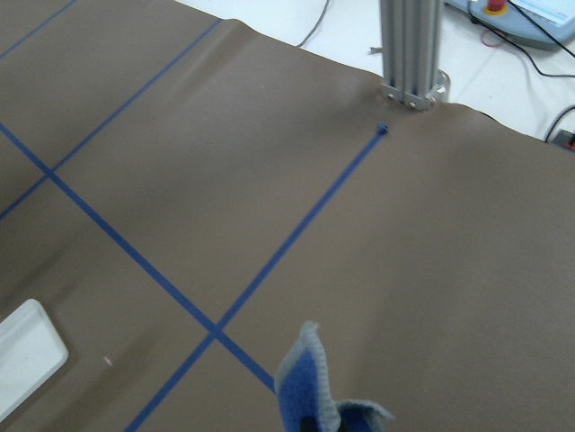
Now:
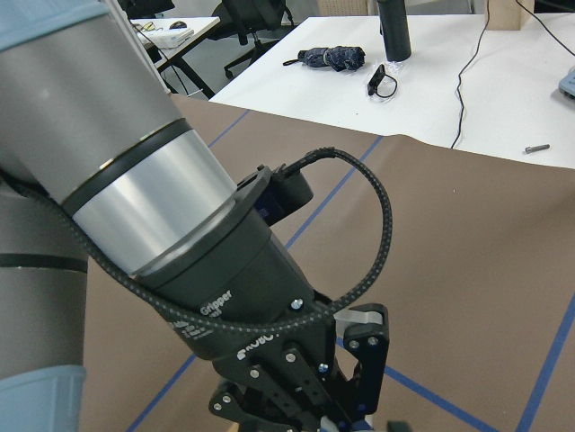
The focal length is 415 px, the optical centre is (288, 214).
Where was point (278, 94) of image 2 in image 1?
out of view
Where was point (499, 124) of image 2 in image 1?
[358, 19]
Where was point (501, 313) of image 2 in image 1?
[250, 211]
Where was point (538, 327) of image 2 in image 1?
[274, 226]
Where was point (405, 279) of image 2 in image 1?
[183, 173]
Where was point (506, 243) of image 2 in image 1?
[283, 144]
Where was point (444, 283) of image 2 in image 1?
[214, 180]
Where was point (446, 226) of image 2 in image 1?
[239, 122]
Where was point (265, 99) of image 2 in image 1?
out of view
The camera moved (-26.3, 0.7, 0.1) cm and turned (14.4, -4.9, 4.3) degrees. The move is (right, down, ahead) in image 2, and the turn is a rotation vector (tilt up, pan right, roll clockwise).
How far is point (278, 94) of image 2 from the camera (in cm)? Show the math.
In image 1: out of view, so can't triangulate
Depth ≈ 133.3 cm
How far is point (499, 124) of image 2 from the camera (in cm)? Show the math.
In image 1: (358, 19)
Lens distortion: small
With the camera's turn undone = (358, 19) rotated by (-14.4, 4.9, -4.3) degrees = (378, 127)
Shift in x = 378 - 499 = -121 px
Pixels from centre = 378 - 288 = 90 px
Depth = (focal length · move right - pixels from centre · move ahead) / shift = (415 · (-26.3) - 90 · 0.1) / (-121) = (-10914.5 - 9) / (-121) = -10923.5 / (-121) = 90.3 cm
